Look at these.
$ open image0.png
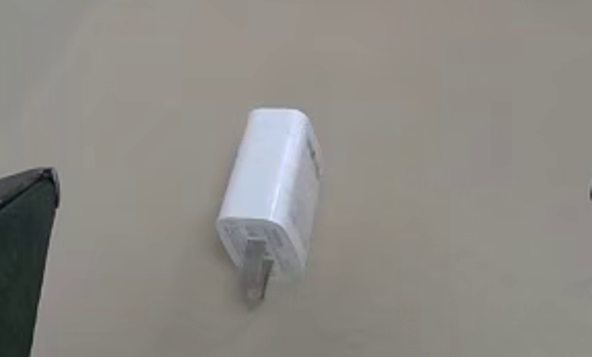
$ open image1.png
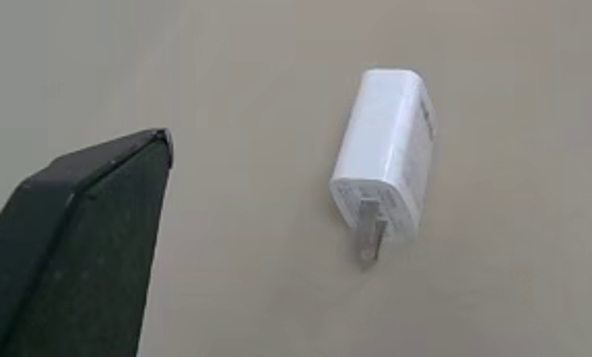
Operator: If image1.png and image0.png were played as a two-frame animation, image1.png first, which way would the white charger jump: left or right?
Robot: left
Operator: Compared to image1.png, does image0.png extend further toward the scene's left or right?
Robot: right
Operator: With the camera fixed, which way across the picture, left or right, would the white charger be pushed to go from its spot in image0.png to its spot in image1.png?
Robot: right
